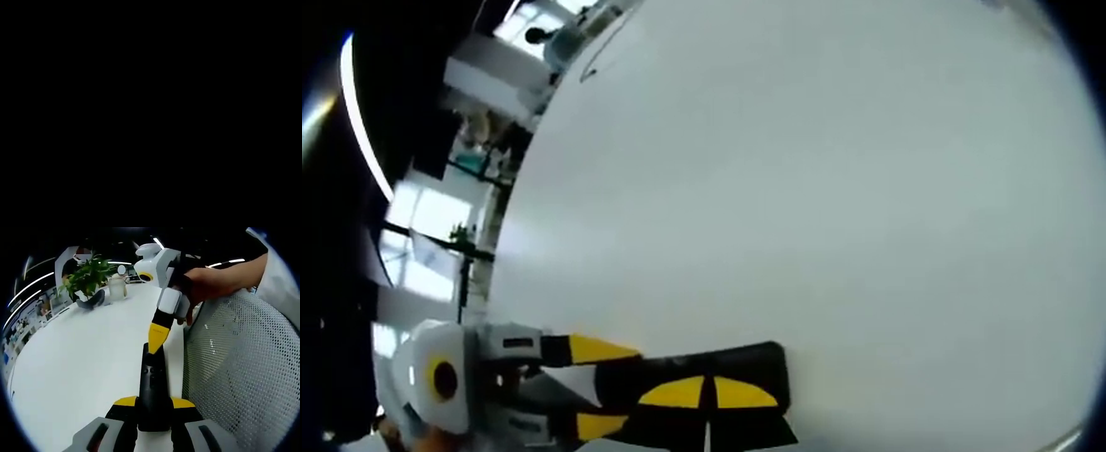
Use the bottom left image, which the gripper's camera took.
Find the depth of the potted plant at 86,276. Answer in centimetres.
Its depth is about 33.6cm.
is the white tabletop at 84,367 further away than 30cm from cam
Nope.
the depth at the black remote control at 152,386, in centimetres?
Approximately 11.5cm.
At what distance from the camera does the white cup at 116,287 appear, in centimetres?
That's 43.3cm.
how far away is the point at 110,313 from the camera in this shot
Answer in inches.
Close to 13.8in.
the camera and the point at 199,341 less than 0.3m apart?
Yep.
